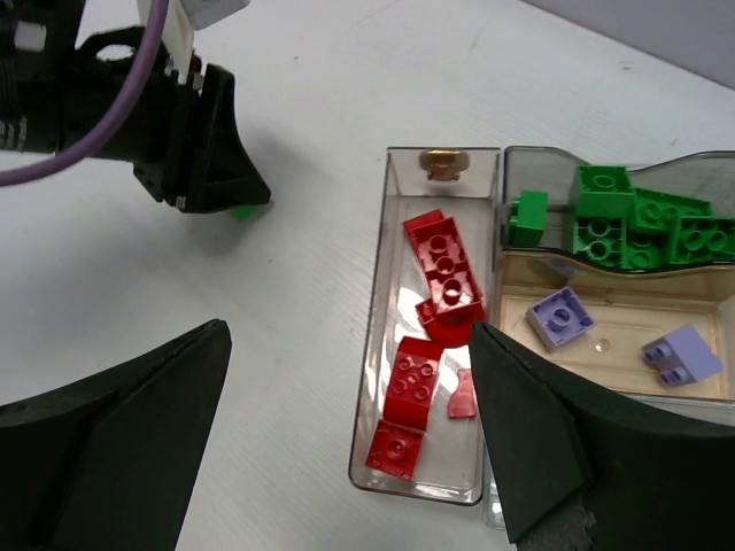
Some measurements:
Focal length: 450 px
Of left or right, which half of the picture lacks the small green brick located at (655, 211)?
left
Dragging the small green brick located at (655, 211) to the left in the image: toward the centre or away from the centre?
toward the centre
